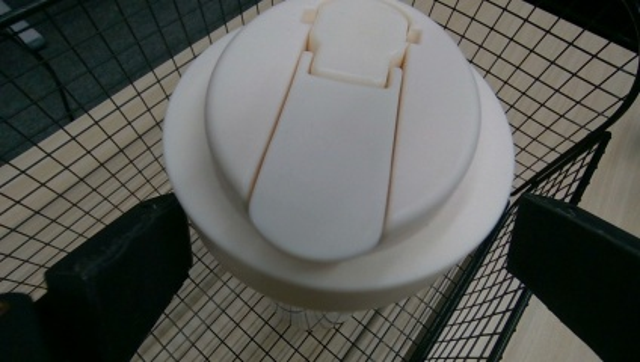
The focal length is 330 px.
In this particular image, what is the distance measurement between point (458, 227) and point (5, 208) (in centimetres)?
33.1

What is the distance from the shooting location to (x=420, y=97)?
0.069 meters

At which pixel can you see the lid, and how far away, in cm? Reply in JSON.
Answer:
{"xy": [340, 128], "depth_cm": 6.4}

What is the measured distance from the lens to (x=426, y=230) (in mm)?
65

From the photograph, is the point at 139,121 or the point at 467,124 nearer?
the point at 467,124

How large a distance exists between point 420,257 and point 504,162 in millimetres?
32

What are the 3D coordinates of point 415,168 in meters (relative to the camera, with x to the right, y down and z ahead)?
(0.018, -0.002, 0.061)

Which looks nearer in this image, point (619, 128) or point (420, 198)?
point (420, 198)

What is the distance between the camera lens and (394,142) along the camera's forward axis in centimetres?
6.3

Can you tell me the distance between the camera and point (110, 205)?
259 mm

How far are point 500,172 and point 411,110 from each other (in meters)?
0.026

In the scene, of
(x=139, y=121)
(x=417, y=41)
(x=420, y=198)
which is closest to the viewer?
(x=420, y=198)

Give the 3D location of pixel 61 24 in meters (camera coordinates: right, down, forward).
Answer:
(-1.010, -0.610, 1.267)

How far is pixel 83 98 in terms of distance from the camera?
1.102 meters

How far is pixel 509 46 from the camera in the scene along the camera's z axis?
36.1cm

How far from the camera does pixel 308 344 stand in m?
0.219

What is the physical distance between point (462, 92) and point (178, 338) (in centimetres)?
23.0

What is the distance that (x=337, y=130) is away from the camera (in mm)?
64
